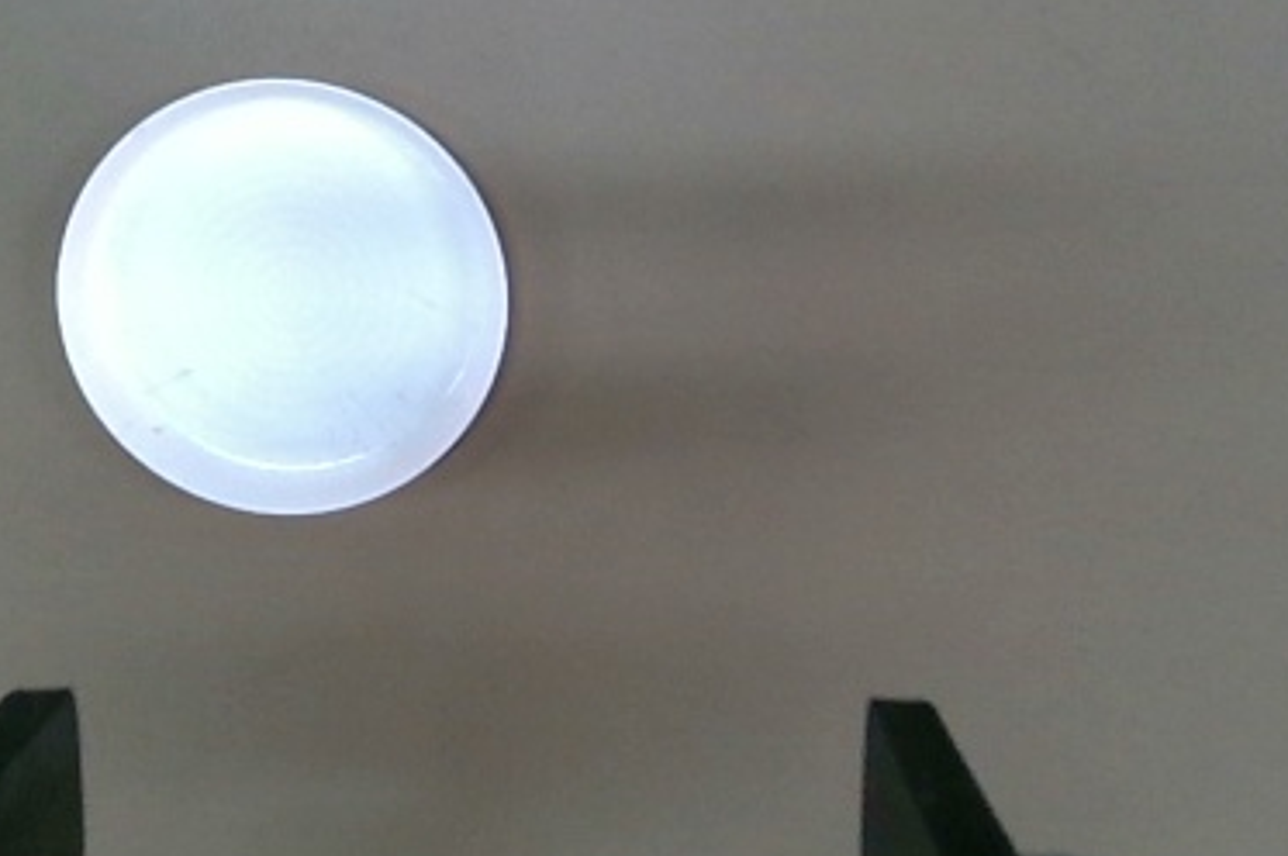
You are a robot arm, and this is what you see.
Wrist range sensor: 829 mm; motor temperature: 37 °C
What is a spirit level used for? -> It is used to check whether a surface is level or upright.
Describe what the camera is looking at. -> A round, pale plate-like object lies on a plain grey-brown surface, towards the upper left. Dark gripper fingers poke in at the bottom of the view, and soft shadows stretch across the surface to the right of the object.
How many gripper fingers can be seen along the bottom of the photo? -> Two
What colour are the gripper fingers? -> Black or very dark
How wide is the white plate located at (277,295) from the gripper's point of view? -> Roughly 18.6 cm.
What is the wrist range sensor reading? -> The wrist range sensor reads 829 mm.
